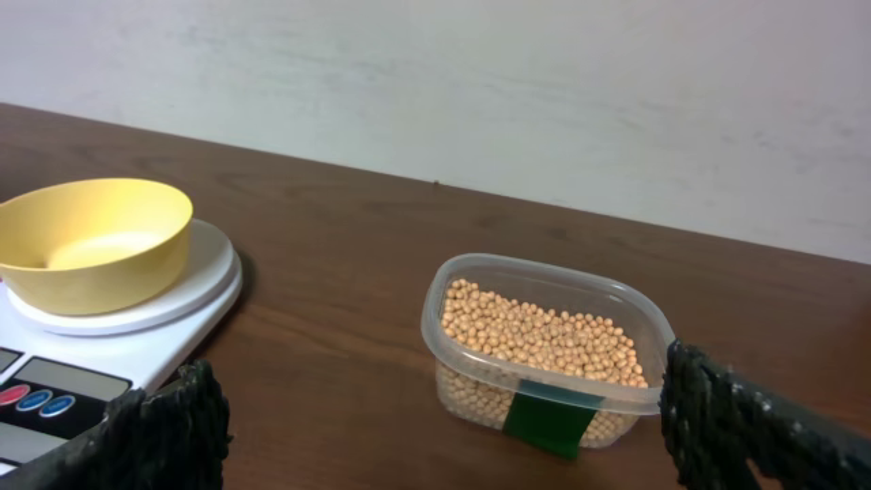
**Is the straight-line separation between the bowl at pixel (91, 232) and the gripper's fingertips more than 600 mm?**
No

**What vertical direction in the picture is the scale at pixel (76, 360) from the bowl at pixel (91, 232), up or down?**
down

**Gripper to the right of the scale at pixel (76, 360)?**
Yes

